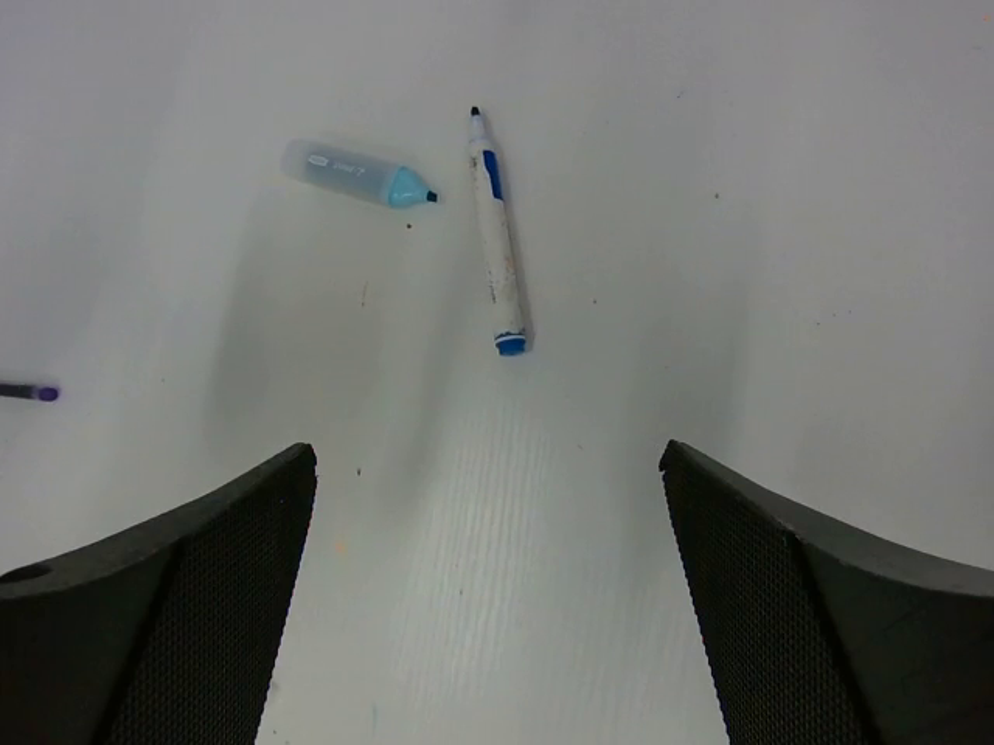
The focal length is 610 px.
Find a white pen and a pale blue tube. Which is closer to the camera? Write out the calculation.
White pen: at (508, 318), depth ≈ 30.3 cm
Pale blue tube: at (357, 174), depth ≈ 33.9 cm
Comparison: 30.3 < 33.9
Closer: white pen
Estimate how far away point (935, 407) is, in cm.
25.4
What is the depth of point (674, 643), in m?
0.27
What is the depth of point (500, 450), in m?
0.30
